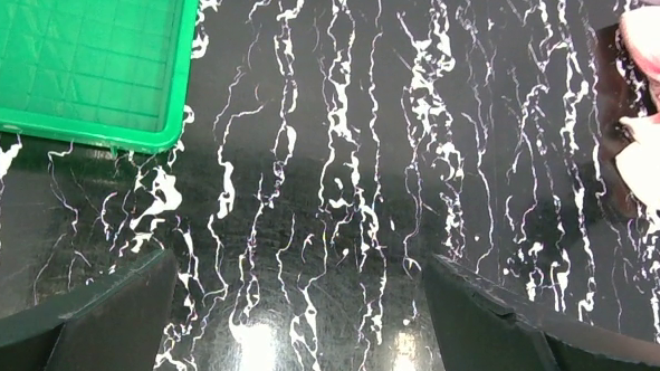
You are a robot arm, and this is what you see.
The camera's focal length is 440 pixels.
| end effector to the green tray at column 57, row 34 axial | 27.4 cm |
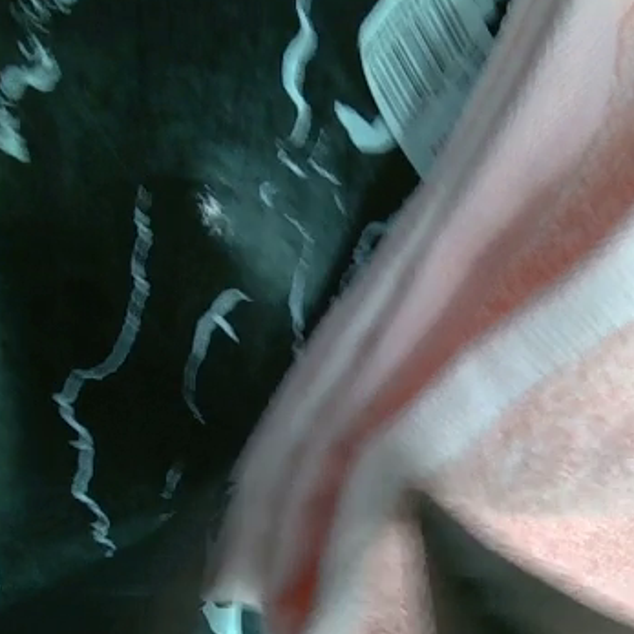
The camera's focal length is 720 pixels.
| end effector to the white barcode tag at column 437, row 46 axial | 5.9 cm |
